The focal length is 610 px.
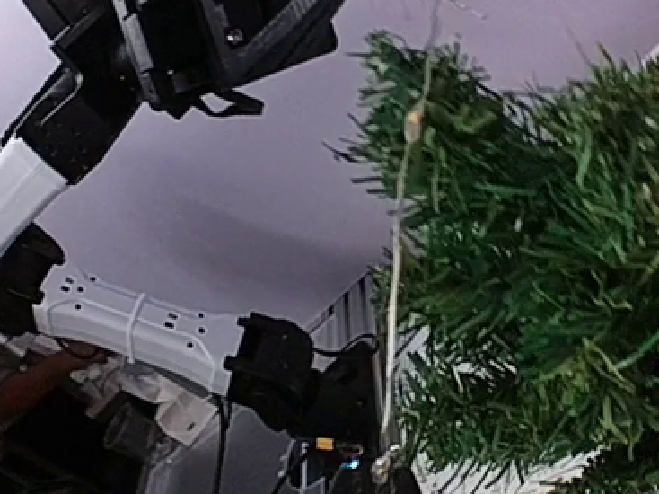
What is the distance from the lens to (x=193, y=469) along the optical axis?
2.808 feet

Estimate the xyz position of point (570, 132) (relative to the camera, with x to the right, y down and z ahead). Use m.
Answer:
(0.059, -0.027, 0.139)

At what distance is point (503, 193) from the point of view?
168 mm

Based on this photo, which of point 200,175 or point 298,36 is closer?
point 298,36

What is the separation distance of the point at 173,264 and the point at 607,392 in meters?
0.702

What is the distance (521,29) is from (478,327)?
52.3 centimetres

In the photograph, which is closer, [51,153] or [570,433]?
[570,433]

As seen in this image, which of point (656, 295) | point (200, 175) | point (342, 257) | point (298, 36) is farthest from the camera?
point (342, 257)

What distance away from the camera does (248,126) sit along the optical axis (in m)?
0.678

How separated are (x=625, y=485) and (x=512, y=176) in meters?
0.100

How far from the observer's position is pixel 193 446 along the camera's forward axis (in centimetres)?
90.1

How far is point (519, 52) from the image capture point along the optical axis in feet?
2.040

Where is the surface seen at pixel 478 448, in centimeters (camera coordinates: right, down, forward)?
(4.6, 6.5, 18.5)

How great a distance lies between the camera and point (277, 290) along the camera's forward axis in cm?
80.9

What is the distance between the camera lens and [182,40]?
0.842ft

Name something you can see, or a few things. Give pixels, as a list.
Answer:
- thin beaded wire [412, 124]

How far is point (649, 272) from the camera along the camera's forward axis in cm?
14.2

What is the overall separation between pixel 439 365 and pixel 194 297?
2.155 feet
